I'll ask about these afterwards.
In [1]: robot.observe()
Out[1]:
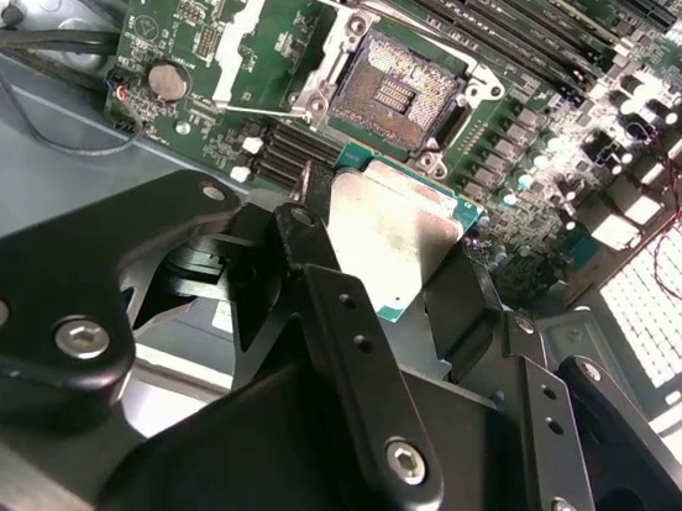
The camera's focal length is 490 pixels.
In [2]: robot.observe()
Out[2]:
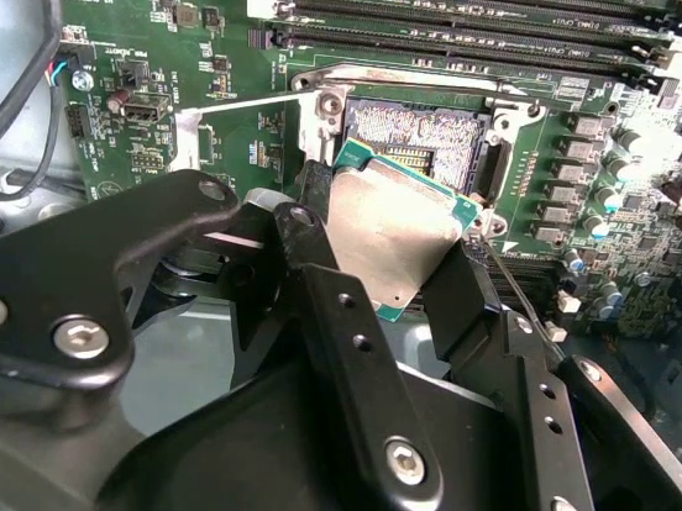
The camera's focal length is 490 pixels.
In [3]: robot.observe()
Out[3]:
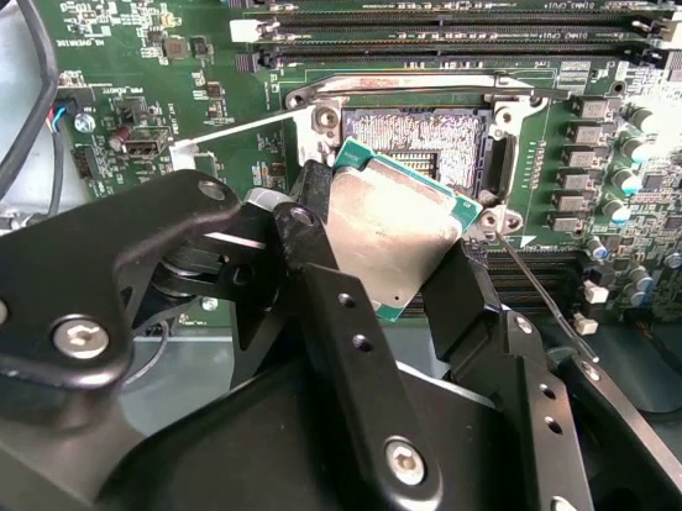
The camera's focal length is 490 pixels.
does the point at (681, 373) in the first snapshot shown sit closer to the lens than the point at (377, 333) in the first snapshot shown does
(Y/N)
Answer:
N
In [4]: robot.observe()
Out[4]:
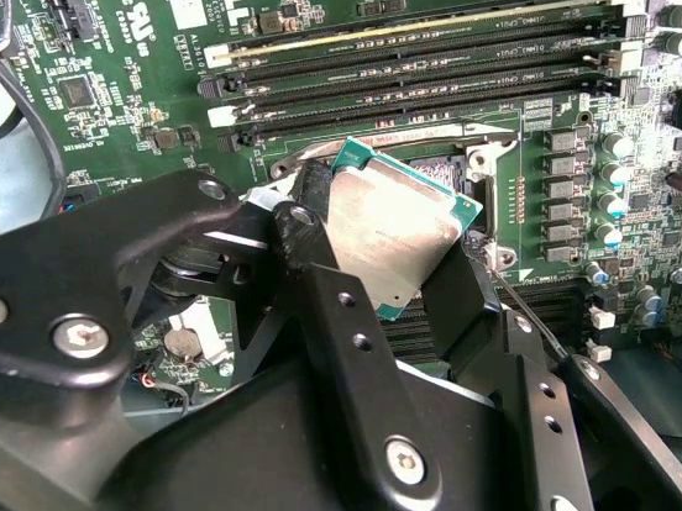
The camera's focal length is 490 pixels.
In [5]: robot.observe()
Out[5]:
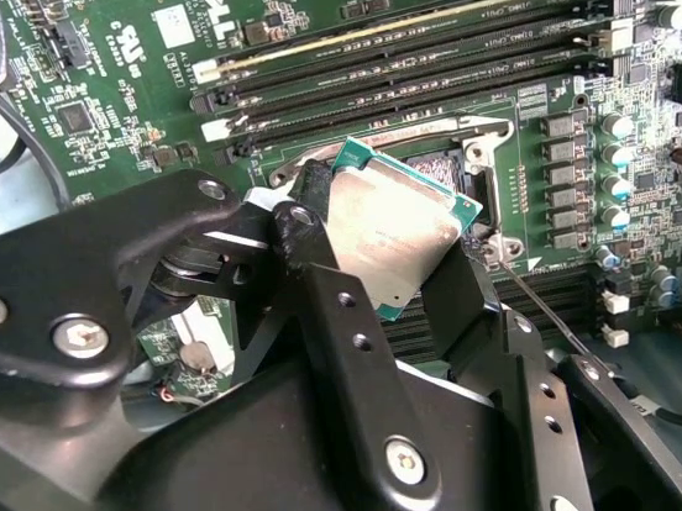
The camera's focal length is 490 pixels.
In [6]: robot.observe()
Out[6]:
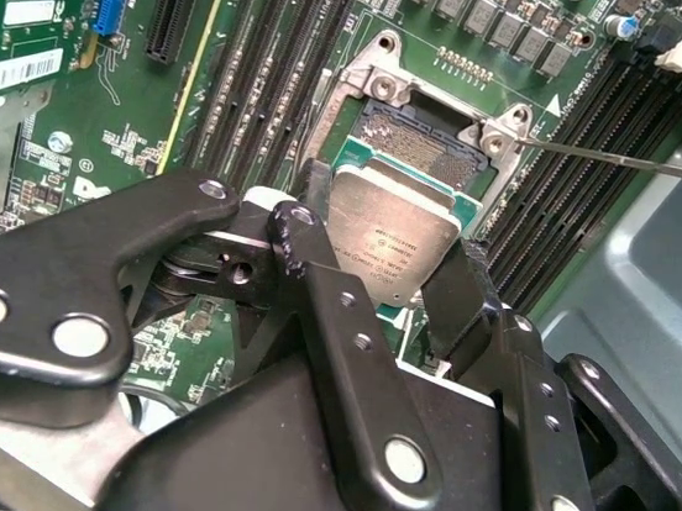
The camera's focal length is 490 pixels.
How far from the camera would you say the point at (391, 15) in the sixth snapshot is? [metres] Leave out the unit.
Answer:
0.161
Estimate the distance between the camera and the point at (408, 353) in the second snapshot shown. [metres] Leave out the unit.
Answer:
0.244
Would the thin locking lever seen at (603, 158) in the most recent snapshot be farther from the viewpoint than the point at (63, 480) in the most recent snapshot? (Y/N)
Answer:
Y
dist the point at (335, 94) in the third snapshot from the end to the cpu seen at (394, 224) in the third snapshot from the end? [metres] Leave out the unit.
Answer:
0.076
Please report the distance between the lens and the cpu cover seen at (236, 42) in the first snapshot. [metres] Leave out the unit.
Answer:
0.254
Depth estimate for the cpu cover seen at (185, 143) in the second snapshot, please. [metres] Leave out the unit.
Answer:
0.209
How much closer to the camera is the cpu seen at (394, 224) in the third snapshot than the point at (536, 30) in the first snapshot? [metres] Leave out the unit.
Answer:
0.101
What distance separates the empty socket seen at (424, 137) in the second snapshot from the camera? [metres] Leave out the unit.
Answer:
0.202
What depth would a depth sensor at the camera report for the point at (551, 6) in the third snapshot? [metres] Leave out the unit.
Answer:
0.169
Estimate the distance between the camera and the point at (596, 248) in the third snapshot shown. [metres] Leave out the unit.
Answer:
0.219
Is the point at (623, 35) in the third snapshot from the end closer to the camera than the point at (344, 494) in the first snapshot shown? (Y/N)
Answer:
N
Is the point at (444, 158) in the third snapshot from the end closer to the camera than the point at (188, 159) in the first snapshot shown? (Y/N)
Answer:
Y
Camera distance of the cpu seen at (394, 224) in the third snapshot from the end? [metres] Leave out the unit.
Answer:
0.138
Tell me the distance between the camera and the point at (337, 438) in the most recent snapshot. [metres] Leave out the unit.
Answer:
0.067
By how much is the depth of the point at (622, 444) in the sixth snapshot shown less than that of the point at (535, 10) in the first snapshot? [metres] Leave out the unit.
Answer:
0.138
